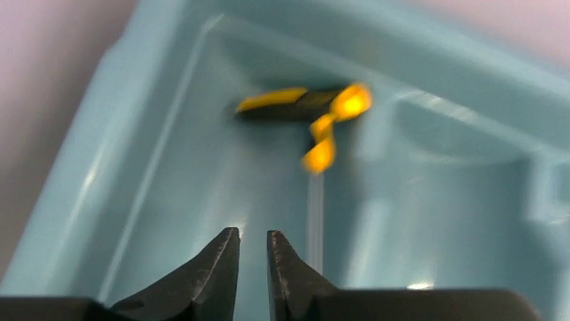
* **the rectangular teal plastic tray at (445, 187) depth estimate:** 10 inches
